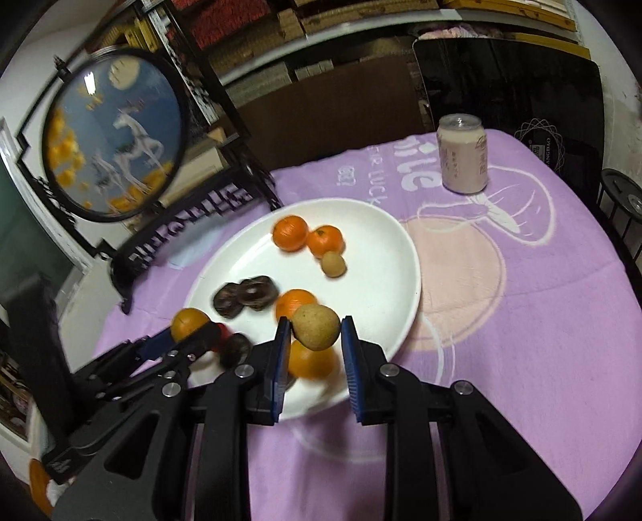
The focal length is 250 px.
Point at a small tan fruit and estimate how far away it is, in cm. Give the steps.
Location: (315, 322)
Endpoints: (292, 327), (340, 327)
Span in the image = 340 - 292 = 48 px
Physical span ≈ 2.4 cm
Distance from the camera = focal length · physical span / span in the image = 250 · 2.4 / 48 = 12.5 cm
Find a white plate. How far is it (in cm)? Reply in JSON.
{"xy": [380, 290], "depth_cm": 21.7}
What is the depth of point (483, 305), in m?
0.171
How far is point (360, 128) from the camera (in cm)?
87.6
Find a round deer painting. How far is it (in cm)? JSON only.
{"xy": [114, 174], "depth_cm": 28.8}
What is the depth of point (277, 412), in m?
0.069
